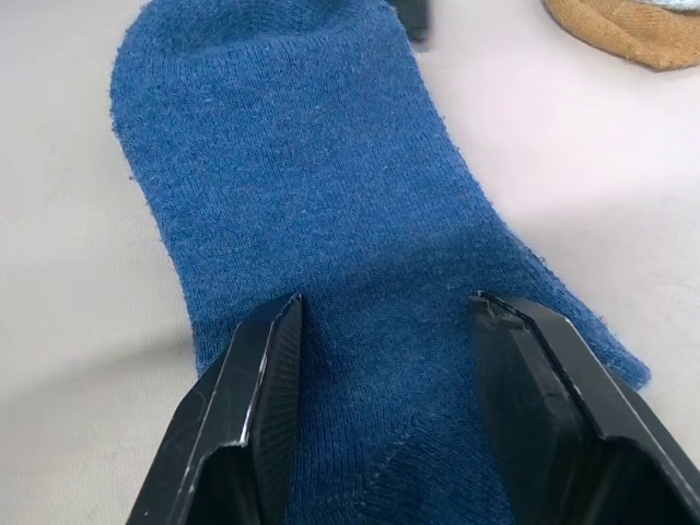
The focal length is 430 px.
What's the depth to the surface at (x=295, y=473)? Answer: 8.3 cm
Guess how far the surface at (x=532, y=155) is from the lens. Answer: 12.6 cm
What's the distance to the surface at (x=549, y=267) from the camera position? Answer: 11.3 cm
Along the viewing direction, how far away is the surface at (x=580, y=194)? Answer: 12.1 cm
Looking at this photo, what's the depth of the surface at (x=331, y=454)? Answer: 8.4 cm
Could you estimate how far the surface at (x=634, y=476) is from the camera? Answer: 5.5 cm
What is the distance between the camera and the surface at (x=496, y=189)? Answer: 12.2 cm
